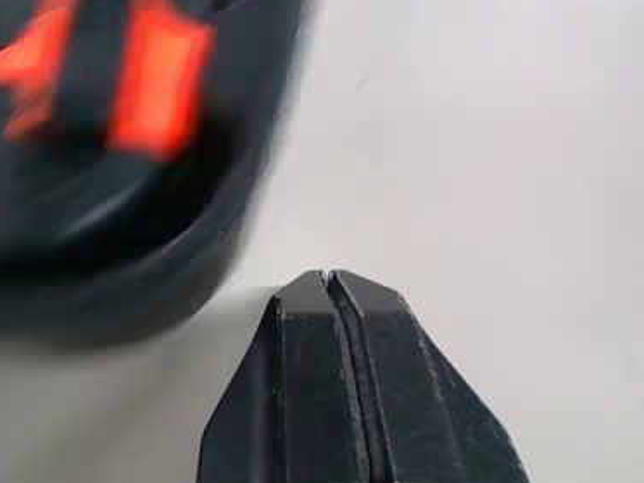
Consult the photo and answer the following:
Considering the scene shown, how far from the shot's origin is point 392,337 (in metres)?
0.072

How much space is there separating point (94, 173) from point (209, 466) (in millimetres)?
36

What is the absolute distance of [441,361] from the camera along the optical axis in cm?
7.3

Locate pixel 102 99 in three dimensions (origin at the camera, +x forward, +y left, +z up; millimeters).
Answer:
(80, 26, 17)

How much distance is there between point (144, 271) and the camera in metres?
0.078

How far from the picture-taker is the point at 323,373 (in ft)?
0.220

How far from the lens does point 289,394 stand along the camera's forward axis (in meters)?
0.064

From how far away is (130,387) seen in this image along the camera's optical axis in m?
0.087

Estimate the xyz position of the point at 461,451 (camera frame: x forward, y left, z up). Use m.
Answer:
(0.063, -0.013, -0.019)

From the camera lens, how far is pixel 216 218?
0.274ft

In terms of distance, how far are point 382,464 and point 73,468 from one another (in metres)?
0.044

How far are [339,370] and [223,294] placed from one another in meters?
0.030

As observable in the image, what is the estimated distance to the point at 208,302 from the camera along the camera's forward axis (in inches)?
3.63

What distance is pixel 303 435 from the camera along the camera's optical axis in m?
0.060

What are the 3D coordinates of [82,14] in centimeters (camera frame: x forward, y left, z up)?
(8.5, 3.0, 2.9)
